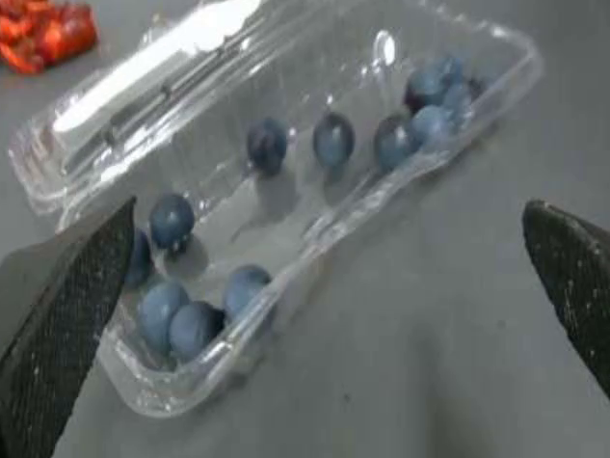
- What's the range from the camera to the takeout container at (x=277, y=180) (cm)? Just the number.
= 22.4
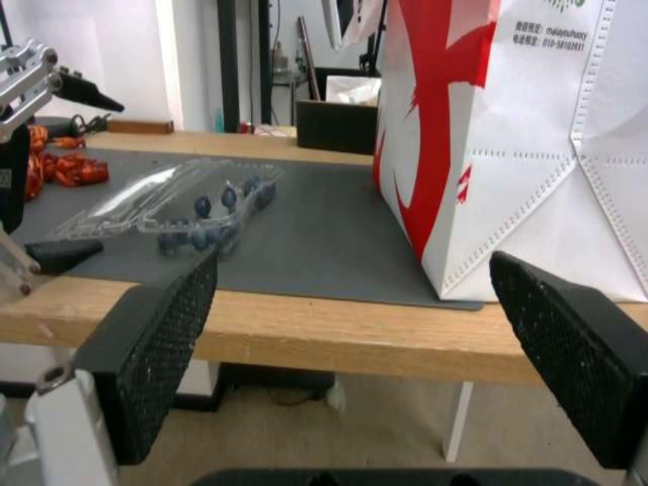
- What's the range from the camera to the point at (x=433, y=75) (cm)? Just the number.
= 27.5
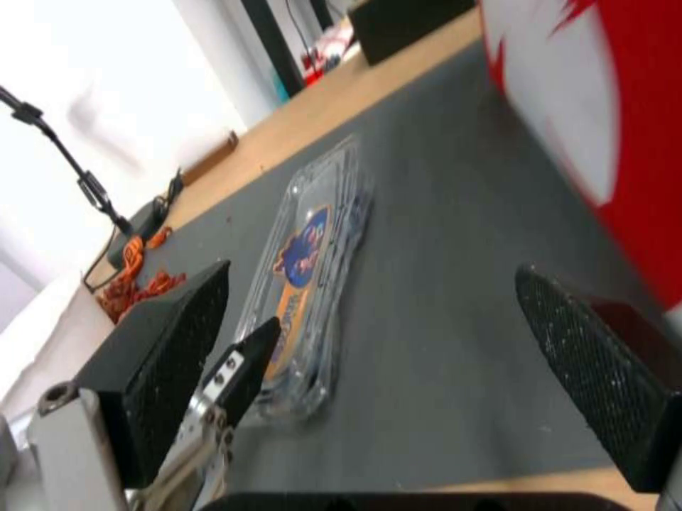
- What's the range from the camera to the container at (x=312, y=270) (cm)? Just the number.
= 29.5
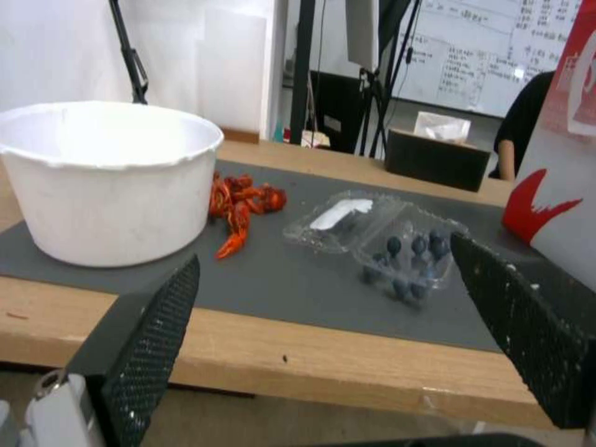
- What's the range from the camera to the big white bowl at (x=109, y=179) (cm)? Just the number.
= 25.7
